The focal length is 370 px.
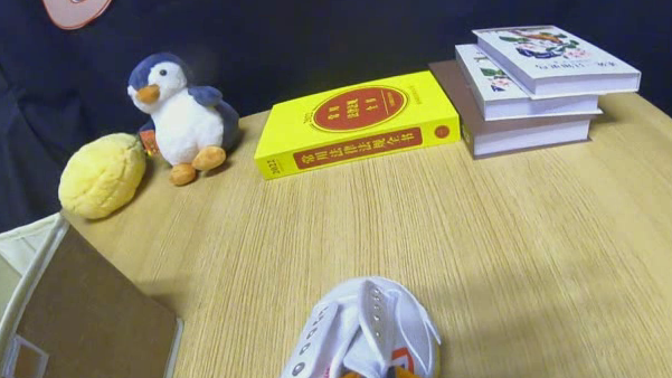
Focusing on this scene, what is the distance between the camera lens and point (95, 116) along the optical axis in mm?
856

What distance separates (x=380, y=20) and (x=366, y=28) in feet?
0.111

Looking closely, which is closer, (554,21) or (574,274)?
(574,274)

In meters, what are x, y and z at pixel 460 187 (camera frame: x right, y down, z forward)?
(0.132, -0.003, 0.377)

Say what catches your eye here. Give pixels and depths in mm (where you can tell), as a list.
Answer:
- white shoe (355, 339): 153 mm
- storage box (75, 372)
- bench (545, 249): 279 mm

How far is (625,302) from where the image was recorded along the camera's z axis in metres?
0.210

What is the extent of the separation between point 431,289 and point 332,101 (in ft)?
1.229

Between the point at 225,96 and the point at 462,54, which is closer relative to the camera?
the point at 462,54

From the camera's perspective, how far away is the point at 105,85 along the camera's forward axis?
78.4cm

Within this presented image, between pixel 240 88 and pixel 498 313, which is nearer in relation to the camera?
pixel 498 313

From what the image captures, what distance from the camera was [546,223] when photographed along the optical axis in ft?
0.998

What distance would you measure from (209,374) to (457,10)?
757 millimetres

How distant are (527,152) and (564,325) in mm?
254

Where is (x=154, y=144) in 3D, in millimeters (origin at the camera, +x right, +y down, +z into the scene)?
(-302, -89, 557)

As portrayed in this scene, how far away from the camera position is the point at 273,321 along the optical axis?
0.296 m

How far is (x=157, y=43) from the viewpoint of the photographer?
699mm

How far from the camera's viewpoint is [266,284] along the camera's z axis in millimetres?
333

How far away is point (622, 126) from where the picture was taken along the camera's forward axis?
1.290ft
